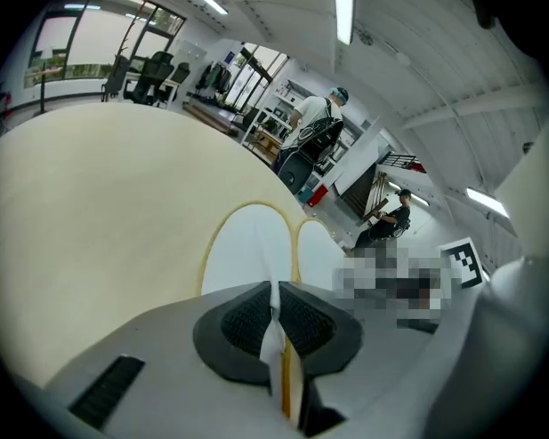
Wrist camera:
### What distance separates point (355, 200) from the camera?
4.980 metres

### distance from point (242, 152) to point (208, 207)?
0.406 metres

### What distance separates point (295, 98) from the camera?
2.422 metres

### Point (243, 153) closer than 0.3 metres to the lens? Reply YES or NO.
NO

